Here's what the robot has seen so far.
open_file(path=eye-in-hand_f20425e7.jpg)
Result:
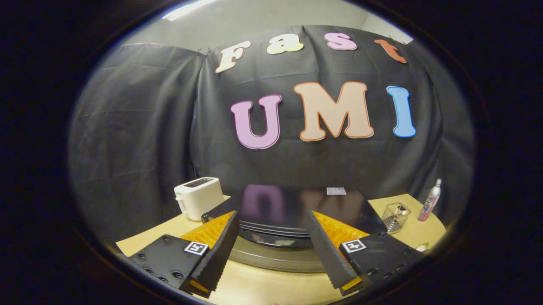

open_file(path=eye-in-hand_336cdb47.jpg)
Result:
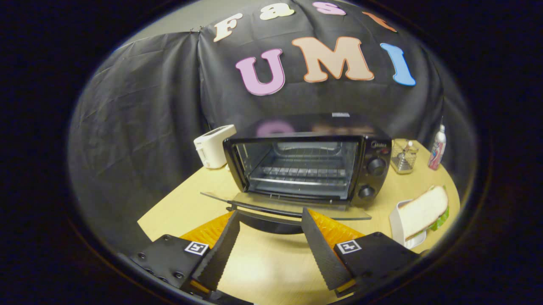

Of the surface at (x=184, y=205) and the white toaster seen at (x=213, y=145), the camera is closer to the surface at (x=184, y=205).
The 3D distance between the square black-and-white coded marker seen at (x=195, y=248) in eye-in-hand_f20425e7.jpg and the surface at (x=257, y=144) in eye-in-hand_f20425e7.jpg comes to seventy-six centimetres.
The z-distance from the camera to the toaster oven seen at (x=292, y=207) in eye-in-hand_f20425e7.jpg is twenty-nine centimetres.
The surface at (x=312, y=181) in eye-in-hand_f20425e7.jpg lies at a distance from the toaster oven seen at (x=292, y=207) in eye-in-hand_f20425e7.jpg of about forty-eight centimetres.
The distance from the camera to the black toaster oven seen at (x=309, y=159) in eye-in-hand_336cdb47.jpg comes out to forty-eight centimetres.
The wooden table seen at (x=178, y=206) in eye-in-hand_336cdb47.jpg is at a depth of forty-two centimetres.
